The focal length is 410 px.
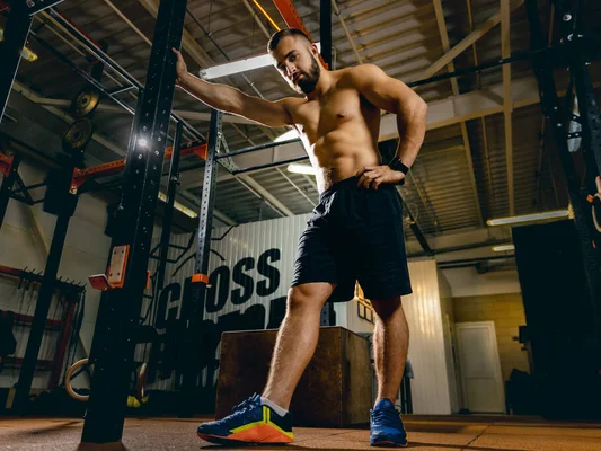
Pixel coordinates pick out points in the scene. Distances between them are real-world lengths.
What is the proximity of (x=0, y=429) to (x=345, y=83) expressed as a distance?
233cm

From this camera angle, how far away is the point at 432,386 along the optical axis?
9011 millimetres

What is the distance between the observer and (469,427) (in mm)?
2938

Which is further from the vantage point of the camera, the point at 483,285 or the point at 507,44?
the point at 483,285

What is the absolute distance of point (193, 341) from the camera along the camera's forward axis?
12.0 feet

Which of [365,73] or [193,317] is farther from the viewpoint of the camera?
[193,317]

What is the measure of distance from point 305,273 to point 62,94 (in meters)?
6.65

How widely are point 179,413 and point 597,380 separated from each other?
15.9ft

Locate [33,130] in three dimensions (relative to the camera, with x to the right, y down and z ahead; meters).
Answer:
(-4.08, -1.46, 6.33)

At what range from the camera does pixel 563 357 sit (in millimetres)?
5145

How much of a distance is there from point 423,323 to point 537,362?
423cm

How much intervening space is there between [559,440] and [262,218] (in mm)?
8997

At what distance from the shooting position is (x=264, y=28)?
520cm

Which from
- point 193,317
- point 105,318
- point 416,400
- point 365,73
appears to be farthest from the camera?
point 416,400

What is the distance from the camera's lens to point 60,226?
5.66 metres

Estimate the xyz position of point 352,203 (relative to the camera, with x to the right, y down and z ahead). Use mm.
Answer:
(198, -84, 1560)

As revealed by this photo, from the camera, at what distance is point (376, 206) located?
61.5 inches

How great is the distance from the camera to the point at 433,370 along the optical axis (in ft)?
29.8

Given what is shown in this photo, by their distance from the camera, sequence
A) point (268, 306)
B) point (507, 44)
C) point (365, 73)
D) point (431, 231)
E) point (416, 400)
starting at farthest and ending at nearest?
point (431, 231) > point (416, 400) > point (268, 306) > point (507, 44) > point (365, 73)

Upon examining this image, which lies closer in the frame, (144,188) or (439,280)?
(144,188)

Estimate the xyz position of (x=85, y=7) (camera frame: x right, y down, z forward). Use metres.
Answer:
(-2.67, -2.70, 5.12)

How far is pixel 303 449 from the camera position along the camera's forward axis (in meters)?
1.21

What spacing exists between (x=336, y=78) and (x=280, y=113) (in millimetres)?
304
